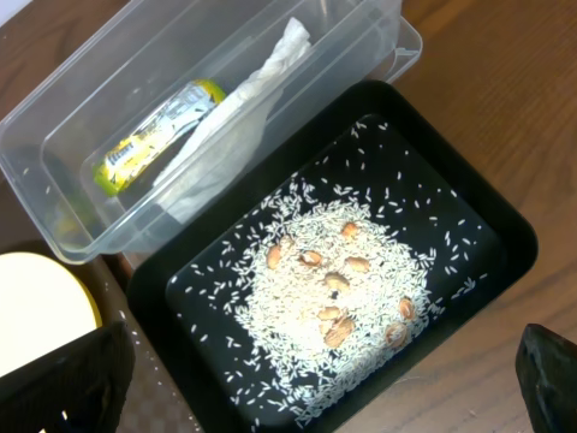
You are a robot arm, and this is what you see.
Distance of the spot at x=287, y=165 from the lens? around 0.330 meters
Which is closer to the camera if you compare the spot at x=475, y=380 and the spot at x=113, y=147? the spot at x=475, y=380
Estimate how far from the lens the spot at x=513, y=45 is. around 0.316 meters
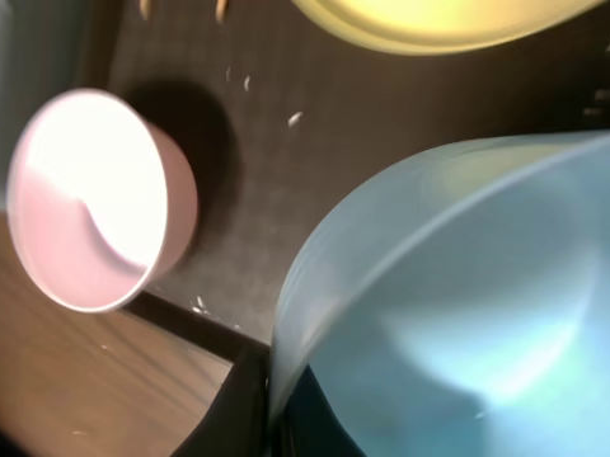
Distance of the spot at x=369, y=37 from the lens? around 0.197 meters
Which is closer to the camera if you compare the spot at x=244, y=392 and the spot at x=40, y=78? the spot at x=244, y=392
Estimate how far from the lens the spot at x=383, y=326 is. around 0.126 meters
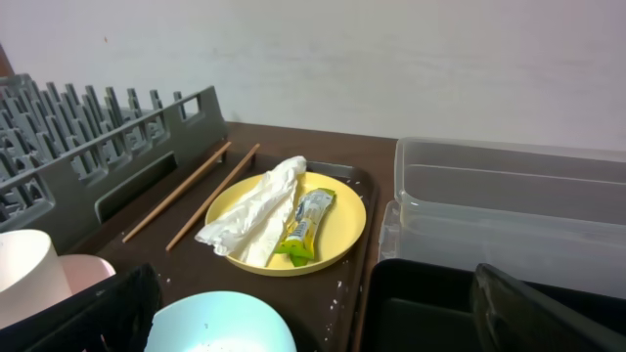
Distance of the spot at x=199, y=23 from the lens? around 0.616 meters
Which is closer to the camera if you compare the spot at x=469, y=162 and the spot at x=558, y=330? the spot at x=558, y=330
Estimate how far from the lens the spot at x=549, y=154 is. around 0.324 meters
